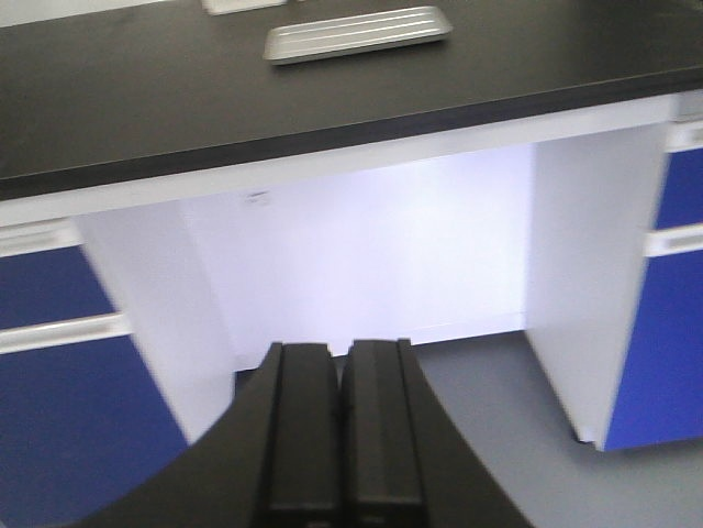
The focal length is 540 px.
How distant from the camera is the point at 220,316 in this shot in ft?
3.834

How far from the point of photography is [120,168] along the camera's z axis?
0.556 m

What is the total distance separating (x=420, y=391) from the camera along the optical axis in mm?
97

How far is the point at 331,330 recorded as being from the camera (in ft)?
4.109

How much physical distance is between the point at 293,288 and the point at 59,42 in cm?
64.0

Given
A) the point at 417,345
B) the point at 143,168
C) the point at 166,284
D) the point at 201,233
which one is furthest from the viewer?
the point at 417,345

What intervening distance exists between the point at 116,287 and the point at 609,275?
67.7 centimetres

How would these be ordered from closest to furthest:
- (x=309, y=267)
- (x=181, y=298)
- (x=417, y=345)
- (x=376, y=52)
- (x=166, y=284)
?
(x=376, y=52)
(x=166, y=284)
(x=181, y=298)
(x=309, y=267)
(x=417, y=345)

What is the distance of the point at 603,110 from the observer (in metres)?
0.558

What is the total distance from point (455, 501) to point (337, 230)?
1.020 m

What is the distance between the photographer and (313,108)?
586 millimetres

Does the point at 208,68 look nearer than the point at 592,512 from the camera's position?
Yes

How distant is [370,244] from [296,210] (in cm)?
17.4

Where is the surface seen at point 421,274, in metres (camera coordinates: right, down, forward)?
(0.174, 0.072, 1.171)

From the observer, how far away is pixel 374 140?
1.798 ft

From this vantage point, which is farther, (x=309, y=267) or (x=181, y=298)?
(x=309, y=267)

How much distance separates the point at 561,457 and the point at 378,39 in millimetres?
824

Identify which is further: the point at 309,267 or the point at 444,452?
the point at 309,267

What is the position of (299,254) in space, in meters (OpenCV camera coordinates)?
(-0.086, 0.028, 1.118)

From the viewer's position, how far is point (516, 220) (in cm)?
110.6

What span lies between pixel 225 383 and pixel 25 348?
1.549 ft

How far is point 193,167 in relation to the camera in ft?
1.830

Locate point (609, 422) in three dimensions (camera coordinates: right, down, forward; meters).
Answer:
(0.441, 0.299, 0.902)
